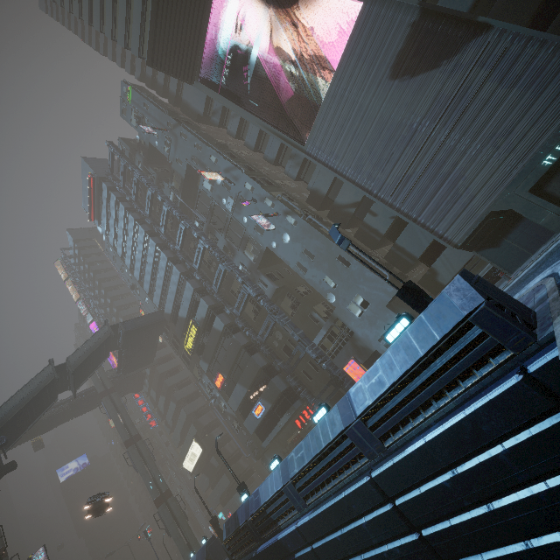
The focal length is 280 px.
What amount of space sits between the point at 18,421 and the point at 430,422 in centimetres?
3612

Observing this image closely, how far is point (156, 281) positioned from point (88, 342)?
35.0 ft

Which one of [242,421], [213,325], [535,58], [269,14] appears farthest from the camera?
[269,14]

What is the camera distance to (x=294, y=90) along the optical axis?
4006cm

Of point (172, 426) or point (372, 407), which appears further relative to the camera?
point (172, 426)

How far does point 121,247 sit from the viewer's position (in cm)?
4334

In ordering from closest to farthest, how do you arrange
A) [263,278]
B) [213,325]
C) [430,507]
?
1. [430,507]
2. [263,278]
3. [213,325]

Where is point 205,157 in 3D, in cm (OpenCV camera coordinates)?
(-812, -1324, 3038)

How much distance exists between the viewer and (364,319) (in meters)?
22.1

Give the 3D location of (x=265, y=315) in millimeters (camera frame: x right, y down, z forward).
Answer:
(-1526, 3745, 29594)

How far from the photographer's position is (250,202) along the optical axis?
27.4 metres

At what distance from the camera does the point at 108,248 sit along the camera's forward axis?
168 ft

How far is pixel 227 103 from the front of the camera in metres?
24.5

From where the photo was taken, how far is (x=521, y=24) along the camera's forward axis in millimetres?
14297

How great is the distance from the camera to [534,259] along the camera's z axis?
43.2ft

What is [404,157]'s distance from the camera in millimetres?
16422

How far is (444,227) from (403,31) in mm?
10803

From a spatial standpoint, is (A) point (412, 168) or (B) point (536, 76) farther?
(A) point (412, 168)

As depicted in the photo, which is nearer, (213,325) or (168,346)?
(213,325)

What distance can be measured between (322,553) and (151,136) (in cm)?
4295

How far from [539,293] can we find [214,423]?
49123mm

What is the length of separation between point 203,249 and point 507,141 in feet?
87.3

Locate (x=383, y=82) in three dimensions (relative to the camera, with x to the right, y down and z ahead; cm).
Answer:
(602, -1146, 1627)
